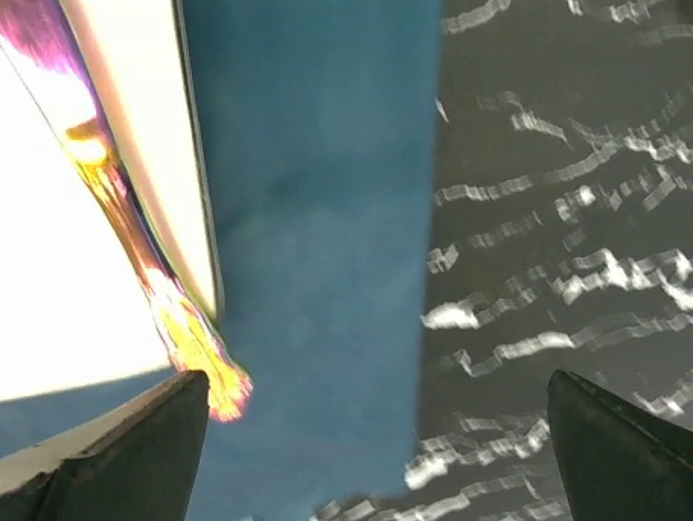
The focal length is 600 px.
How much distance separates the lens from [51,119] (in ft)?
0.559

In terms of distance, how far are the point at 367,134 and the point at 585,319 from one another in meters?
0.180

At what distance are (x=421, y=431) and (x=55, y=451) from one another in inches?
10.65

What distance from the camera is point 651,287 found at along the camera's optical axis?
0.326m

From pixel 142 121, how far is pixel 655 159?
0.737ft

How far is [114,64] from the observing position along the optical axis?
0.166m

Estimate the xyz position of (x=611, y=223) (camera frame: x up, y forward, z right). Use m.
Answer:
(0.018, 0.288, 0.131)

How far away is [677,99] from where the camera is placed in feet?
0.842

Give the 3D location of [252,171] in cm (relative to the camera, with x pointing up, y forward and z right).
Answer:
(3.1, 21.8, -3.3)

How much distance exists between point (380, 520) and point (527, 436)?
0.112 m

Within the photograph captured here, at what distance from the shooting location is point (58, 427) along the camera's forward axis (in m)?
0.259

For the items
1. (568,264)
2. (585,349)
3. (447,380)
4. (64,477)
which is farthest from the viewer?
(585,349)

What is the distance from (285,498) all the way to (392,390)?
9.4cm

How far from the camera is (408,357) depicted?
298mm

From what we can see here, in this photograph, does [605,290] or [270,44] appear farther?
[605,290]

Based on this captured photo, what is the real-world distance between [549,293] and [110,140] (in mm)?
221

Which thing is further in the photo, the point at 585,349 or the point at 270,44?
the point at 585,349

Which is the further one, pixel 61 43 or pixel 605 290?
pixel 605 290

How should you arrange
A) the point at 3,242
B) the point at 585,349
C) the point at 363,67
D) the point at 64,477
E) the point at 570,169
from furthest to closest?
1. the point at 585,349
2. the point at 570,169
3. the point at 363,67
4. the point at 3,242
5. the point at 64,477

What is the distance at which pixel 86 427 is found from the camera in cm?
10.6

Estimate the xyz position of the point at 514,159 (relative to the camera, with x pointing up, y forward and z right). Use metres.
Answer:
(0.042, 0.250, 0.071)

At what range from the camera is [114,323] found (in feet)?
0.675

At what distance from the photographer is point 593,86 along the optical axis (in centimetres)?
24.1
